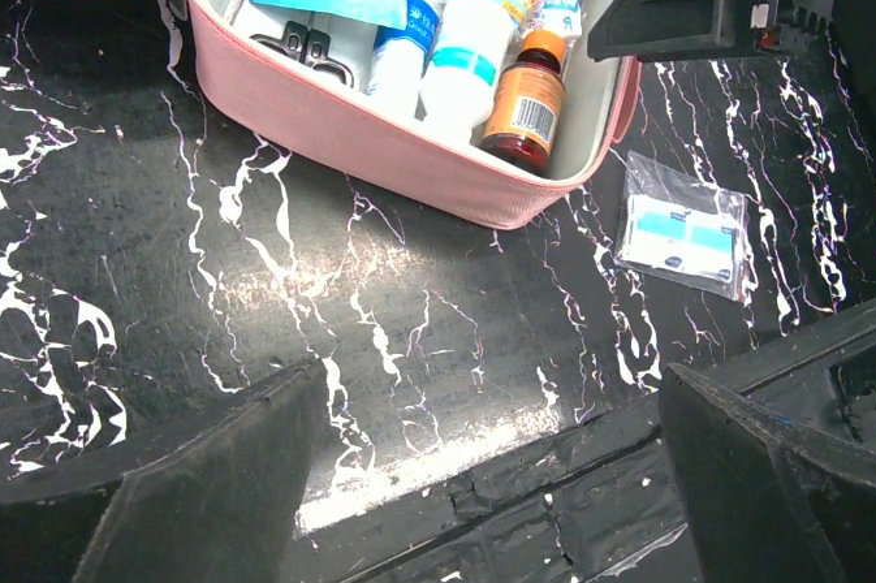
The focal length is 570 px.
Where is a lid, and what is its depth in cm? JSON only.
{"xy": [542, 40], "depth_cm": 36.4}
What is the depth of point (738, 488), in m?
0.103
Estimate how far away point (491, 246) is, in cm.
37.1
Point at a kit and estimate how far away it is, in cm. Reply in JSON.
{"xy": [268, 60], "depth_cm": 25.1}
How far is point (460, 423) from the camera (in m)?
0.343
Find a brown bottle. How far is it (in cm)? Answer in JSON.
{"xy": [530, 94], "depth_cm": 34.1}
